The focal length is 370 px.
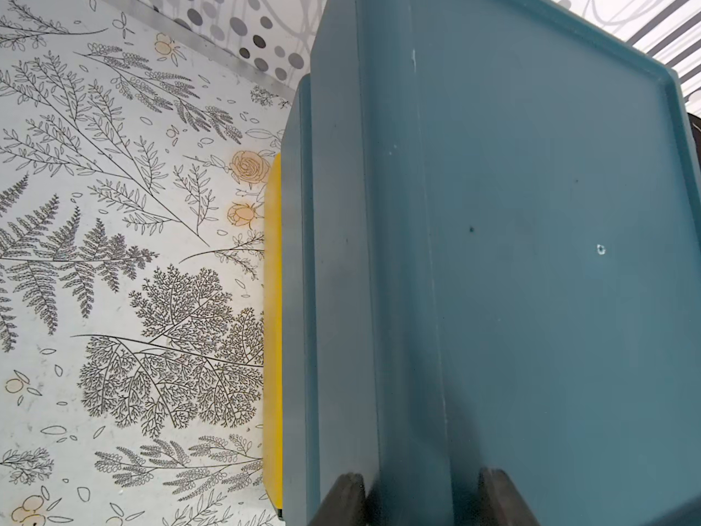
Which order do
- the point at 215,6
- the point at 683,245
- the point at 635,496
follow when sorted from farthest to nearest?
the point at 215,6 → the point at 683,245 → the point at 635,496

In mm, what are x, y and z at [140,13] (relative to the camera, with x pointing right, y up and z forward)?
(-155, 177, 322)

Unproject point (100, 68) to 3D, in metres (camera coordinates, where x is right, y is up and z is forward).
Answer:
(-0.172, 0.128, 0.302)

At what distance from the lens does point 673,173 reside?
0.166m

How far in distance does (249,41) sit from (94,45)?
10.5 centimetres

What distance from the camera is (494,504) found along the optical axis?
0.239 ft

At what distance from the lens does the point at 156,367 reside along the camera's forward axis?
0.881 ft

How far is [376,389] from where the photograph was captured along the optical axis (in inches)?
3.40

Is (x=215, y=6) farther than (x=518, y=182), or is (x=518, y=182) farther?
(x=215, y=6)

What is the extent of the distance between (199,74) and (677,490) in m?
0.387

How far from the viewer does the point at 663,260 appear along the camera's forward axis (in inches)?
5.80

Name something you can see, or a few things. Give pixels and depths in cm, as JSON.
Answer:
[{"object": "chest", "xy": [566, 259], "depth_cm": 12.7}]

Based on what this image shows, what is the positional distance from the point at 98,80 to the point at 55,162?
0.212 feet

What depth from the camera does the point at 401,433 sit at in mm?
79

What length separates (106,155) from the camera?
29.0cm

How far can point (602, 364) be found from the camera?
121mm

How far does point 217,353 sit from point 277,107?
7.83 inches

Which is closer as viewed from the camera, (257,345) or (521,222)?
(521,222)
